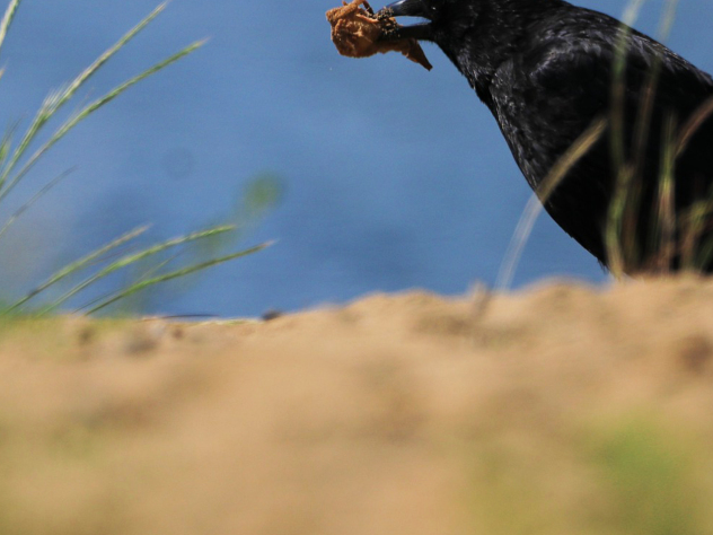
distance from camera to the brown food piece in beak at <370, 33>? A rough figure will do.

1067 millimetres

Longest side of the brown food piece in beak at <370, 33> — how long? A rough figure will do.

83 millimetres

